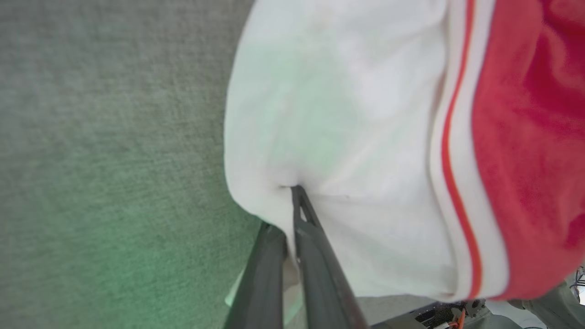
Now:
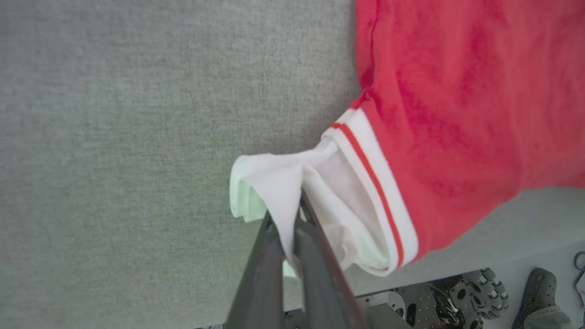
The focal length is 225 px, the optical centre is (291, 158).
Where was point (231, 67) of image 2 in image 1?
[115, 70]
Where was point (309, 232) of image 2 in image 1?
on the gripper
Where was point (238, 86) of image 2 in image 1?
[135, 103]
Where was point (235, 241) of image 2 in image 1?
[182, 317]
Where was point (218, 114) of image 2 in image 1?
[109, 154]
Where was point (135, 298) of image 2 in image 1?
out of view
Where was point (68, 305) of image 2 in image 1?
out of view
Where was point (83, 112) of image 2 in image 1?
out of view
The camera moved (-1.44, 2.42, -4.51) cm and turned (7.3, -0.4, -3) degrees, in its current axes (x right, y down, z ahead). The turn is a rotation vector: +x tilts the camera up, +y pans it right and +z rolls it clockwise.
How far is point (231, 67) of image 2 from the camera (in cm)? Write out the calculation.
In image 1: (115, 70)
Lens distortion: too large to triangulate
Estimated depth ≈ 10.1 cm
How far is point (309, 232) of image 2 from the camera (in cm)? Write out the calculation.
In image 1: it moves with the camera, so can't triangulate
Estimated depth ≈ 7.1 cm
